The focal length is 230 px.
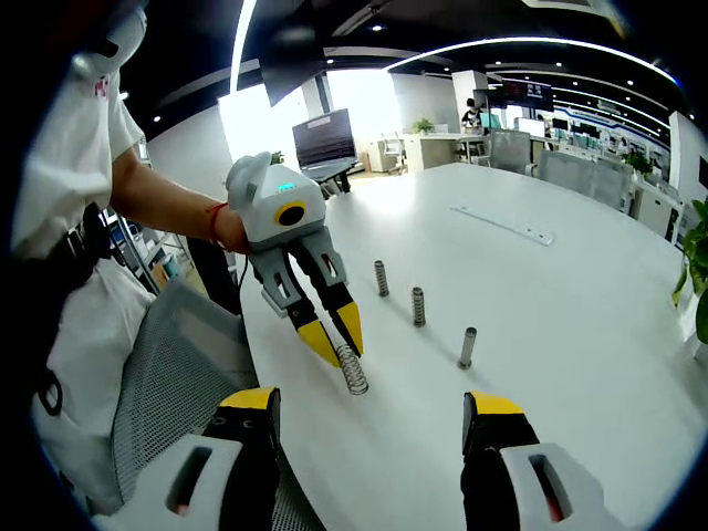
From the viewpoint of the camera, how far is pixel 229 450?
0.072m

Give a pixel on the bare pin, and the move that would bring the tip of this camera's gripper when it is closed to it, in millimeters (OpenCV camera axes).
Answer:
(467, 347), offset (99, 6, 92)

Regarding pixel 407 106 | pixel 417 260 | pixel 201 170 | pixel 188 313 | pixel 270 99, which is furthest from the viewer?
pixel 407 106

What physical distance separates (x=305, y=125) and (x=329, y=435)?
1138 millimetres

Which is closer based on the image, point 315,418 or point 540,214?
point 315,418

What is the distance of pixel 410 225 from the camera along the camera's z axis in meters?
0.541

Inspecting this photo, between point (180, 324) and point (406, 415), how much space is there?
12.75 inches

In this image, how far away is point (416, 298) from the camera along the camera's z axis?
0.272 meters

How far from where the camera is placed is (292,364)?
0.286 meters

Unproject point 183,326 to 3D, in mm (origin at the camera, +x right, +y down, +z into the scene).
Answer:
(-267, 65, 260)

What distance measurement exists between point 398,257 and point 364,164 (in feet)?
15.541

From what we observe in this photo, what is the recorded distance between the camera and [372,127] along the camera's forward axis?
4119 millimetres

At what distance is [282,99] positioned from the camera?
0.804 meters

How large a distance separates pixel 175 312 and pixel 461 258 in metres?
0.487

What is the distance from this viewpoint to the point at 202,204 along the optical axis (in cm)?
22.2

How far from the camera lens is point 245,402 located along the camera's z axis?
0.385 feet

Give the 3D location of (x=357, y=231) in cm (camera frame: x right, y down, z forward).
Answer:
(-2.1, -12.3, 56.6)
